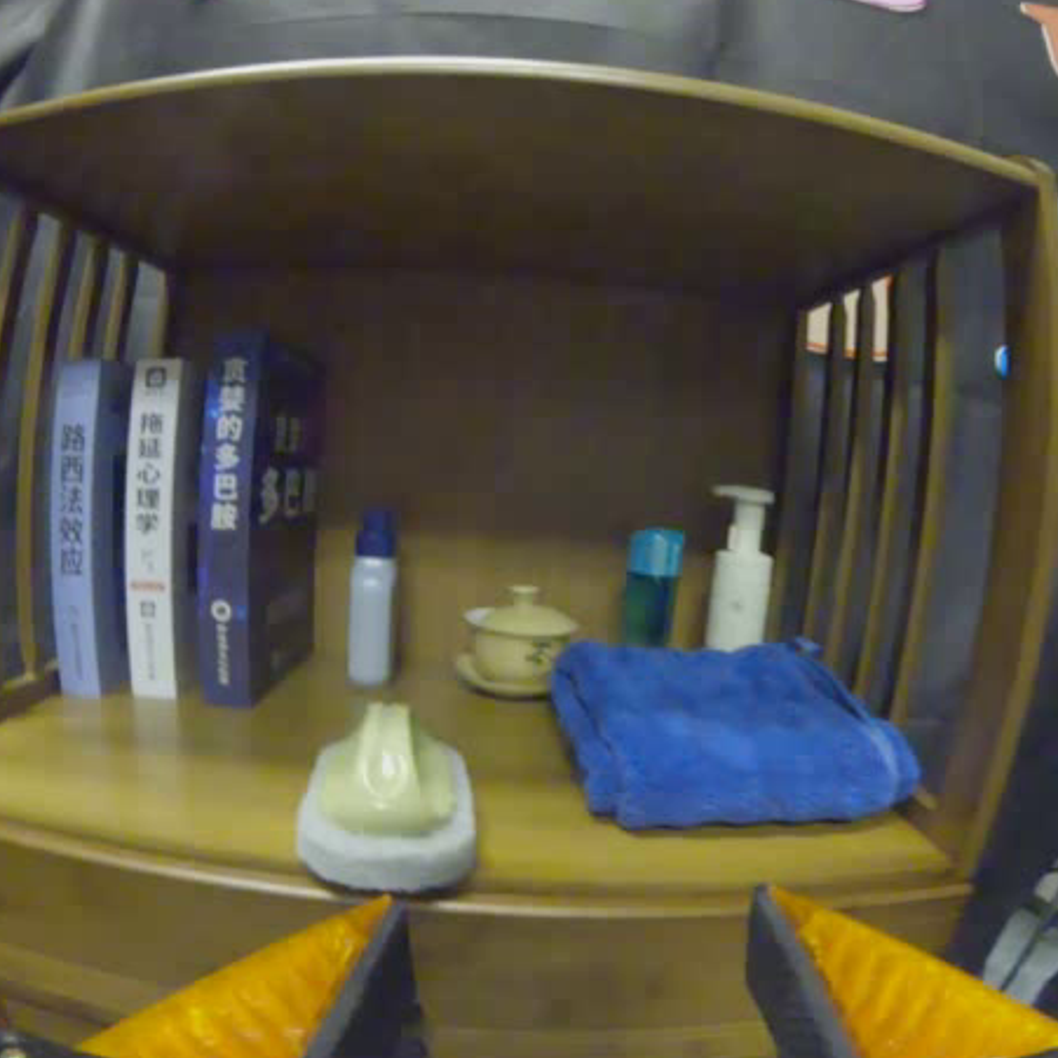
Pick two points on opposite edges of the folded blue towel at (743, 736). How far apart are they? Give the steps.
Physical size ≈ 17.3 cm
Edge pixels: (564, 736), (904, 736)
Size in the image = 904 − 564 = 340 px
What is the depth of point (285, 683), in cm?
51.6
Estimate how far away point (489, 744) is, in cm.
44.0
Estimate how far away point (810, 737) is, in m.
0.358
